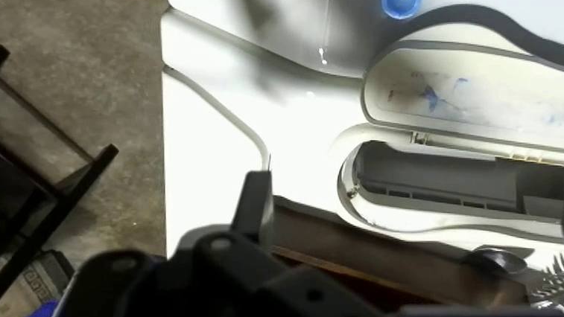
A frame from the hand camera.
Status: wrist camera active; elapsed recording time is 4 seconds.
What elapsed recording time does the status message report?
The reported elapsed recording time is 4 seconds.

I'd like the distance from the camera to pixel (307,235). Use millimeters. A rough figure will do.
531 millimeters

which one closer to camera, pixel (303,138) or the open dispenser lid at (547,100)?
the open dispenser lid at (547,100)

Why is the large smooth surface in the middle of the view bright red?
The large smooth surface is not red; it is white.

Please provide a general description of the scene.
A white, molded surface fills much of the view, with a long, rounded compartment standing open on the right. A brown recess holding metallic objects lies below it, and a black gripper extends in from the bottom. On the left, a dark frame stands on a mottled brown-gray floor.

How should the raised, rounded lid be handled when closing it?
Lower it gently along its hinge.

